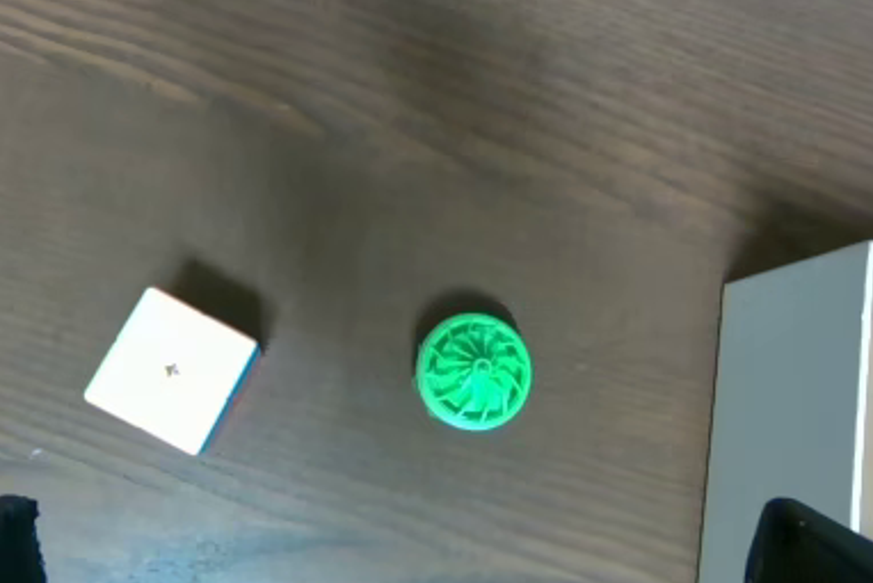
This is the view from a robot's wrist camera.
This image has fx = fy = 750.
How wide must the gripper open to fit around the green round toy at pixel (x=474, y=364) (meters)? Around 0.051 meters across.
